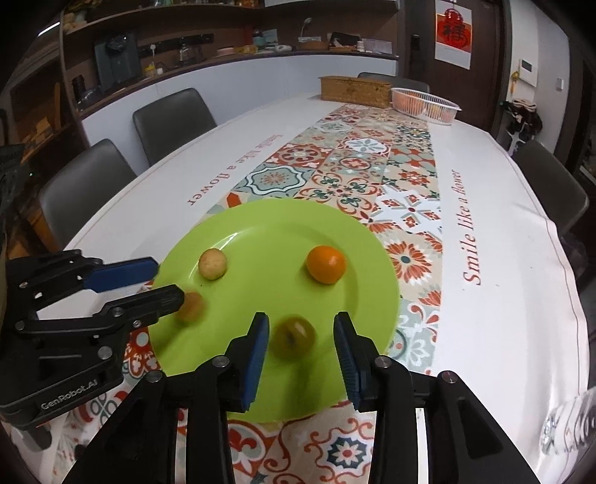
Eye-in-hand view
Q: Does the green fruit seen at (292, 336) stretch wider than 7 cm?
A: no
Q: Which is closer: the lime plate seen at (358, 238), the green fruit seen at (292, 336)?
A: Pretty sure it's the green fruit.
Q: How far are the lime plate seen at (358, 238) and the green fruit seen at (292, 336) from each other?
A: About 11.1 cm apart.
